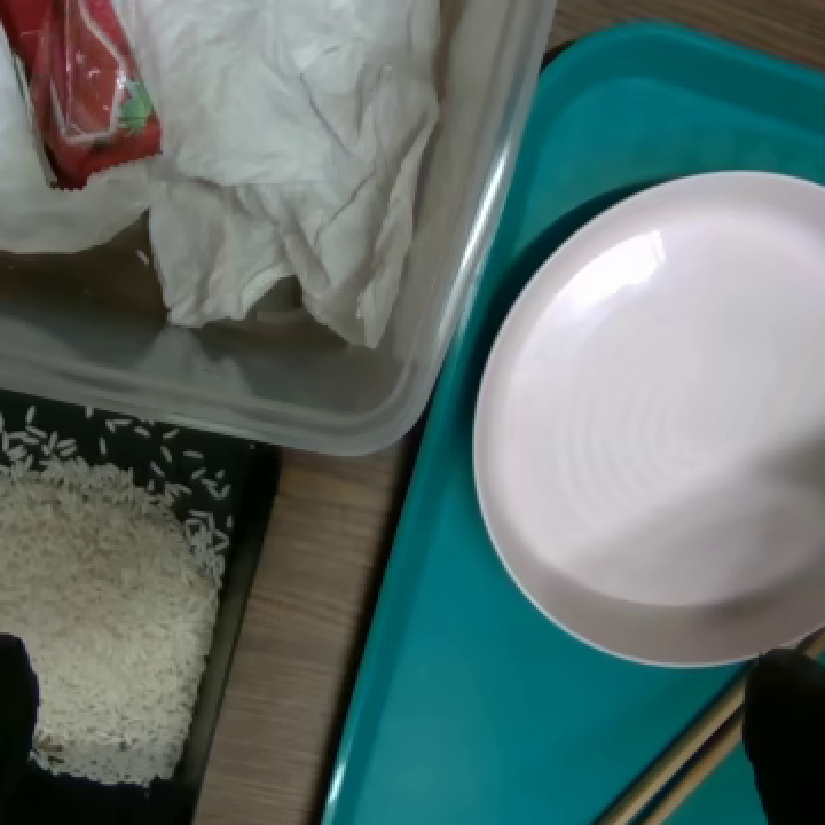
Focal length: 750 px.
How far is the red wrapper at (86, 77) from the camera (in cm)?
21.9
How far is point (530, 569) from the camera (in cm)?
28.8
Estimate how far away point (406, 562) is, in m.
0.287
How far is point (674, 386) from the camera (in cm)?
28.8
